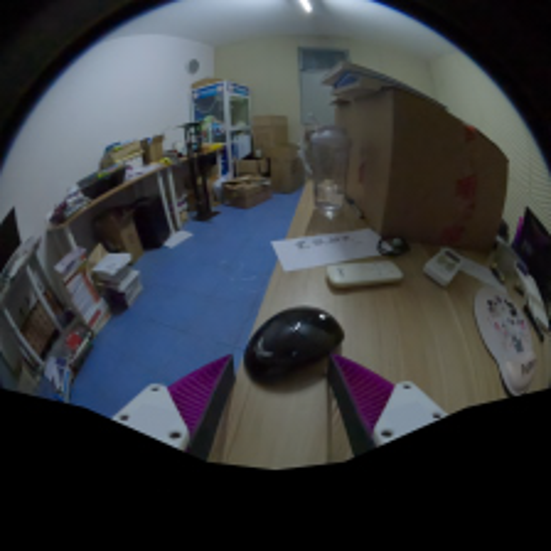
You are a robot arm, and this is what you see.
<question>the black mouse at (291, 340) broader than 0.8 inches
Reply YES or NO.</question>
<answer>YES</answer>
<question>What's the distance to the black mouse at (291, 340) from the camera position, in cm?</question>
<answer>18.8 centimetres</answer>
